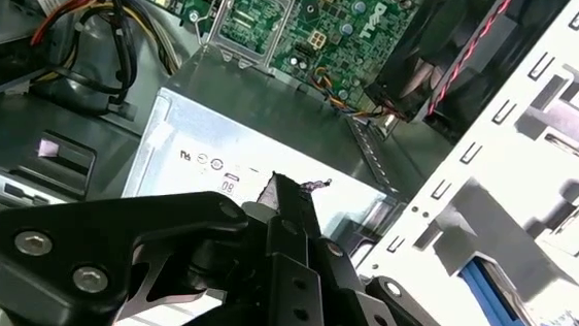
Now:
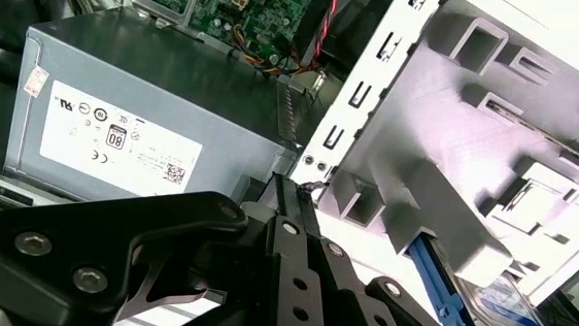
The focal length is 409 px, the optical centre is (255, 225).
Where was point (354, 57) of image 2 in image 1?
[462, 116]
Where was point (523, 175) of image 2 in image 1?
[573, 202]
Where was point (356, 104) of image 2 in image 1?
[466, 161]
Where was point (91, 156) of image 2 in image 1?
hidden
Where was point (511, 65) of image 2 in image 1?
[571, 101]
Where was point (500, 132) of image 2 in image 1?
[554, 163]
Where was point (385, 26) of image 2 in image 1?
[503, 94]
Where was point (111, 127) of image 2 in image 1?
[225, 175]
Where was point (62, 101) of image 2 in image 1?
[182, 152]
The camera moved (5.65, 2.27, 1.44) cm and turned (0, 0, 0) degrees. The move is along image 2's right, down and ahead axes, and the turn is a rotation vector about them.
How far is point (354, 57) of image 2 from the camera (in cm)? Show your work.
Match in image 1: (462, 116)
Lens distortion: small
With the camera's turn undone = (462, 116) rotated by (0, 0, 0) degrees = (462, 116)
Disparity in x = 462 - 354 = 108 px
Pixels from centre = 462 - 255 = 207 px
Depth = (focal length · move right - pixels from centre · move ahead) / disparity = (409 · 5.65 - 207 · 1.44) / 108 = (2310.85 - 298.08) / 108 = 2012.77 / 108 = 18.6 cm
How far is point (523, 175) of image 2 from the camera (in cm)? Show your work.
Match in image 1: (573, 202)
Lens distortion: small
With the camera's turn undone = (573, 202) rotated by (0, 0, 0) degrees = (573, 202)
Disparity in x = 573 - 523 = 50 px
Pixels from centre = 573 - 255 = 318 px
Depth = (focal length · move right - pixels from centre · move ahead) / disparity = (409 · 5.65 - 318 · 1.44) / 50 = (2310.85 - 457.92) / 50 = 1852.93 / 50 = 37.1 cm
